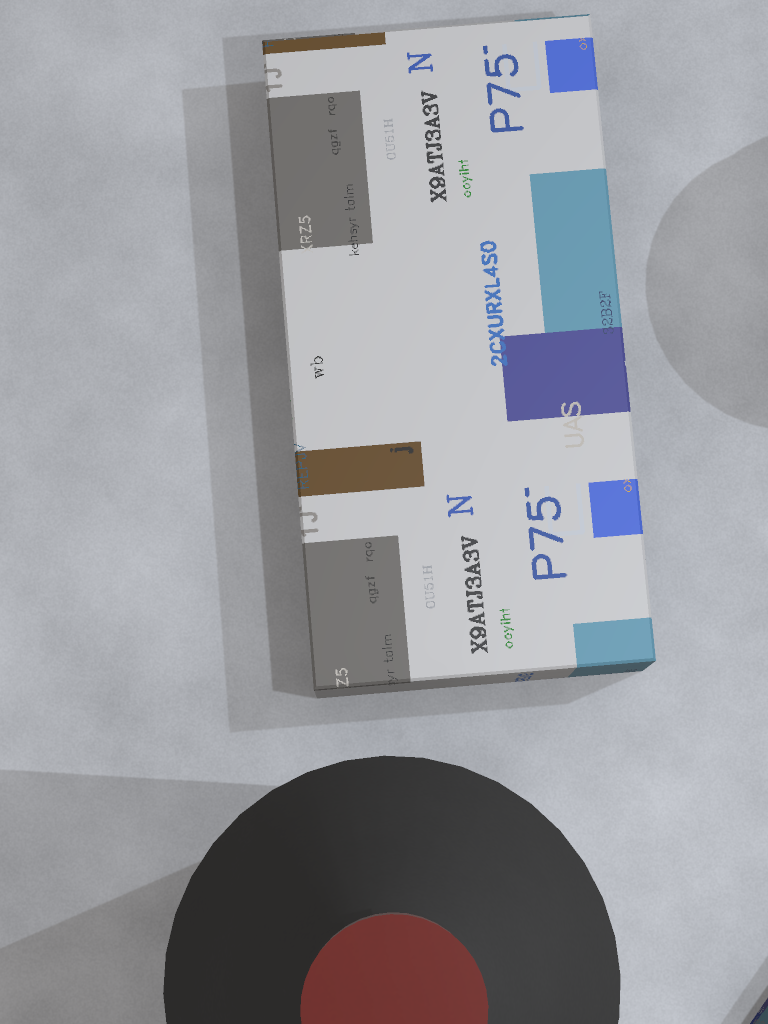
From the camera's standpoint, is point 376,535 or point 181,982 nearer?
point 181,982

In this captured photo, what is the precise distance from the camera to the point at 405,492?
668 mm

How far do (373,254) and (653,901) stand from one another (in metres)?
0.204

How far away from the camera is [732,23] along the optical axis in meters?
0.726

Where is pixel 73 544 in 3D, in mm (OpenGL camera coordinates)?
(-92, -10, -702)

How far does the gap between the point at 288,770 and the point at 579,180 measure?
19.1 centimetres

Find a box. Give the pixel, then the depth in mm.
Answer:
[456, 357], 673 mm

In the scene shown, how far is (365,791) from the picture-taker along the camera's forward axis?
0.448 metres

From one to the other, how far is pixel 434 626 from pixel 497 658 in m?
0.020

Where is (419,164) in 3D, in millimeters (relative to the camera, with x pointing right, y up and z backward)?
(10, 100, -682)

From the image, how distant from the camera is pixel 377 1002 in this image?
1.238 feet

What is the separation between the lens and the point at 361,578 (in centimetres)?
66.4

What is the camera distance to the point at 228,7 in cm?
72.7

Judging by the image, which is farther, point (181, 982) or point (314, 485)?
point (314, 485)

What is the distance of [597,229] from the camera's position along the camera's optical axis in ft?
2.228

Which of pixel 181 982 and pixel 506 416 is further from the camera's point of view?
pixel 506 416

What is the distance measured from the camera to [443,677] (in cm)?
66.0

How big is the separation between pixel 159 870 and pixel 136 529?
0.100 metres
